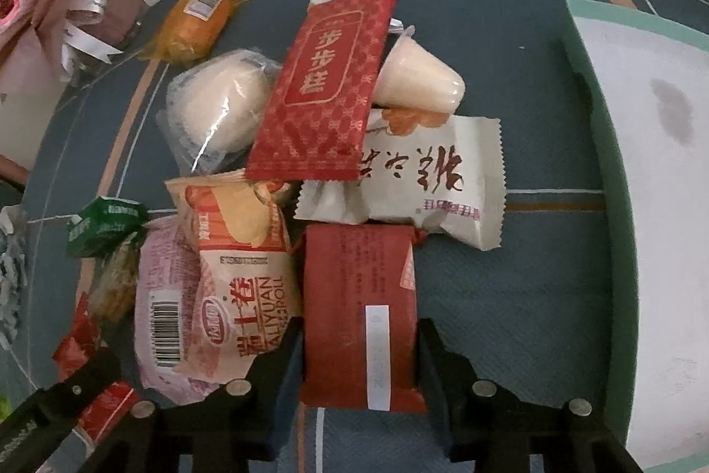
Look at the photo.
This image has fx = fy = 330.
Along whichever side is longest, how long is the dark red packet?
about 6.6 cm
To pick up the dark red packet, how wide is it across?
about 3.8 cm
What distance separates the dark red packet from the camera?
about 10.7 cm
